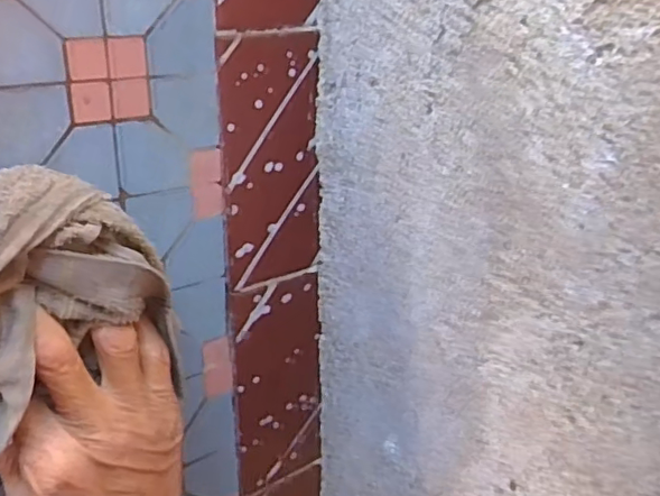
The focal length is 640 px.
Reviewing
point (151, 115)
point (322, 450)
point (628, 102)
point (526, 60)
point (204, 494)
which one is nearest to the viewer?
point (628, 102)

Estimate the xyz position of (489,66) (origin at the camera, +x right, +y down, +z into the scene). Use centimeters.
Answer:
(7.1, -8.2, 29.3)

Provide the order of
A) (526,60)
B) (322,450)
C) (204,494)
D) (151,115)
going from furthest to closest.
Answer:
(322,450) → (204,494) → (151,115) → (526,60)

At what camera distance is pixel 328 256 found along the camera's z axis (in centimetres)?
41.3

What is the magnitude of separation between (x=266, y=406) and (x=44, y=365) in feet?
0.626

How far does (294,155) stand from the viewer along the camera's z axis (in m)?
0.384

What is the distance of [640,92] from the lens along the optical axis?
0.247 metres

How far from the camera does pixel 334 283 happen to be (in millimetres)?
415

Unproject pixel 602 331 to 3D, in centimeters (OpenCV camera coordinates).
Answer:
(11.4, 3.5, 28.4)

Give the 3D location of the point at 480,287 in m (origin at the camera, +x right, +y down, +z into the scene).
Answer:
(0.074, 0.020, 0.328)

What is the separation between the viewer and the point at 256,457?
432mm

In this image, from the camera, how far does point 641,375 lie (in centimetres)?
27.5

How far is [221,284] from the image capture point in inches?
14.98

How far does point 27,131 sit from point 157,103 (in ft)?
0.219

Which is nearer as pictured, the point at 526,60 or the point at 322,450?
the point at 526,60

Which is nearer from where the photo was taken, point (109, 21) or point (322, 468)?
point (109, 21)

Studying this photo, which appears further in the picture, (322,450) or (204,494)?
(322,450)

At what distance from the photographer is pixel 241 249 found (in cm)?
37.7

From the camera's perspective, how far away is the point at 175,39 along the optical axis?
0.318 m

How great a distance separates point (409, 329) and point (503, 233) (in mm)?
91

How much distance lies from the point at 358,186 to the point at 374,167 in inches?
0.78

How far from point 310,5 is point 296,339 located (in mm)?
211

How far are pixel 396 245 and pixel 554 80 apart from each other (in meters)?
0.129
